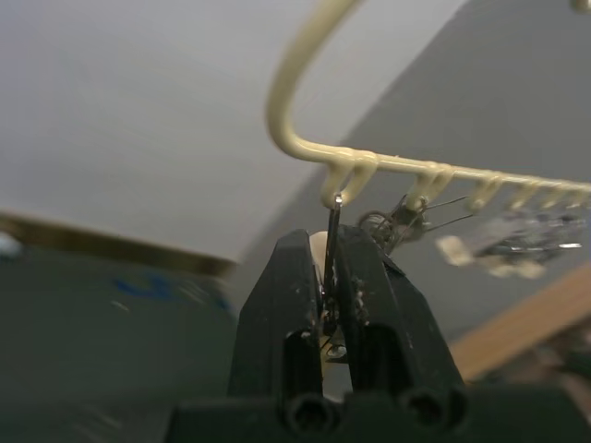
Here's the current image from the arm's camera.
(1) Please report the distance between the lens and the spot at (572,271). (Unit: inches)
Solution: 16.1 in
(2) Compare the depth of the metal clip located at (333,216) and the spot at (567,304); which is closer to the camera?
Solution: the metal clip located at (333,216)
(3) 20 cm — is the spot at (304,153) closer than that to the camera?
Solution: yes
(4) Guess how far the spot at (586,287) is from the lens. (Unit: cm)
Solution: 39.9 cm
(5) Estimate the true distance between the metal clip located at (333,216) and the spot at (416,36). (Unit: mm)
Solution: 941 mm
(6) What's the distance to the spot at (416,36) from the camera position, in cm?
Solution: 87.3 cm
